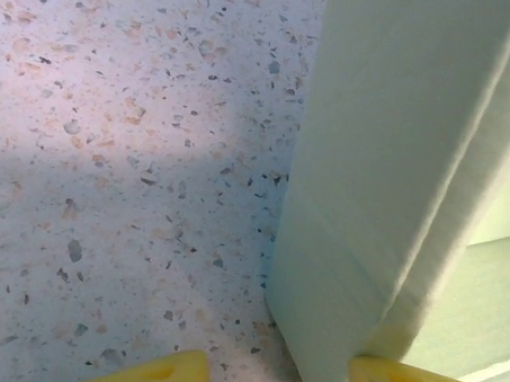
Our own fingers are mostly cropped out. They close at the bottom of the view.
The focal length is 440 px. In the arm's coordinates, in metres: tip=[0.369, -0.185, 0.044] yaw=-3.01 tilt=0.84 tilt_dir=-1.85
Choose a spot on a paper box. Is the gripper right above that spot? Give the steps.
Paper box: at (464, 169)
Spot straight below the gripper: (236, 366)
Error right in the image: about 0.008 m
Error up in the image: about 0.030 m
Image right, in the arm's axes = (cos(yaw), sin(yaw)) = (cos(-3.01), sin(-3.01)) = (-0.991, -0.131)
Image up, in the arm's axes = (-sin(yaw), cos(yaw)) = (0.131, -0.991)
Move = error right * image right + error up * image up = 0.008 * (-0.991, -0.131) + 0.030 * (0.131, -0.991) = (-0.004, -0.031) m
Target = tip + move = (0.369, -0.185) + (-0.004, -0.031) = (0.365, -0.216) m
Length of the move = sqrt((-0.004)^2 + (-0.031)^2) = 0.031 m
Lined up (within 0.02 m)? 0.031 >= 0.02, so no
